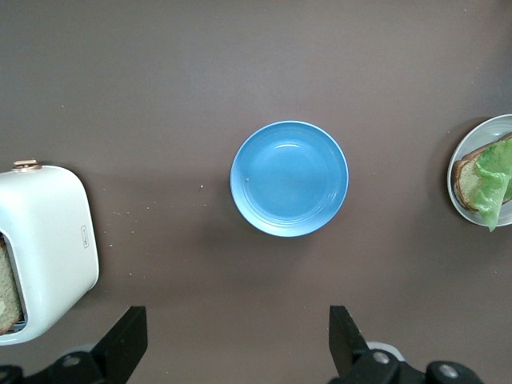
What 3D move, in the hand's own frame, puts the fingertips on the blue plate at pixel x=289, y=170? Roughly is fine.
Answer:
6 cm right, then 7 cm up, then 38 cm forward
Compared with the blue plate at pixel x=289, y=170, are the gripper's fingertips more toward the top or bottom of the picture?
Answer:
bottom
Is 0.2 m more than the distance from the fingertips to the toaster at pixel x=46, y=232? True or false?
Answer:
false
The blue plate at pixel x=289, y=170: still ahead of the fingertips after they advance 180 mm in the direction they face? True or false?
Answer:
true
